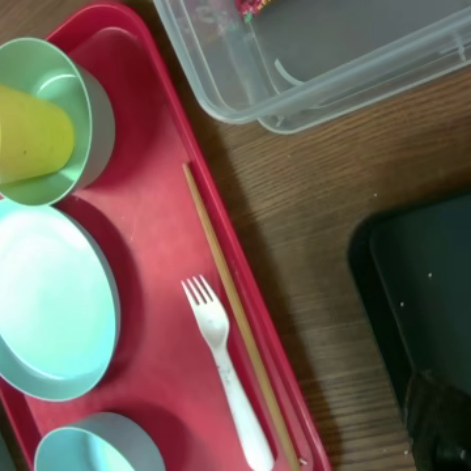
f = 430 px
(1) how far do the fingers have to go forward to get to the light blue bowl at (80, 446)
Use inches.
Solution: The light blue bowl at (80, 446): 7.5 inches.
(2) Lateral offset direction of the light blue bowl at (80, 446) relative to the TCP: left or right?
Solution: I'd say left.
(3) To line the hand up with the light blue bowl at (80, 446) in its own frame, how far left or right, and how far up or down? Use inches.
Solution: Move the gripper 4.3 inches left and 10.1 inches down.
